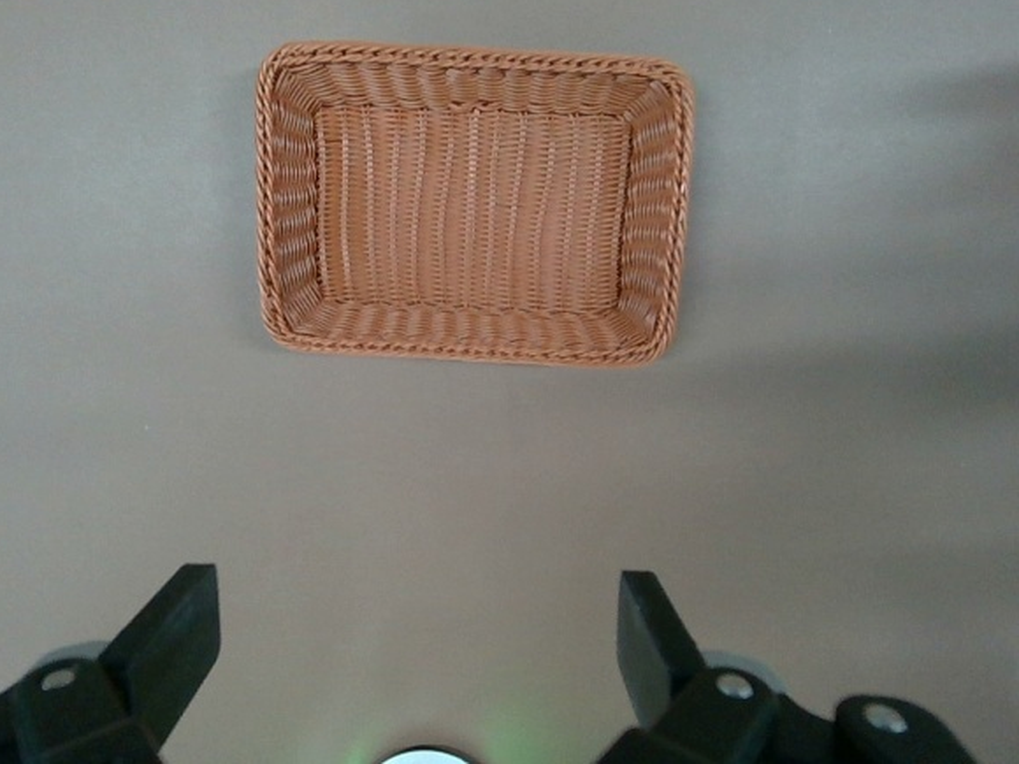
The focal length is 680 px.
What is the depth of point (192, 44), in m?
0.576
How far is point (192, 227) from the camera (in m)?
0.606
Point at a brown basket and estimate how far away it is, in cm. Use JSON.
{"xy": [466, 202], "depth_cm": 60.0}
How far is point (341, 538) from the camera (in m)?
0.662
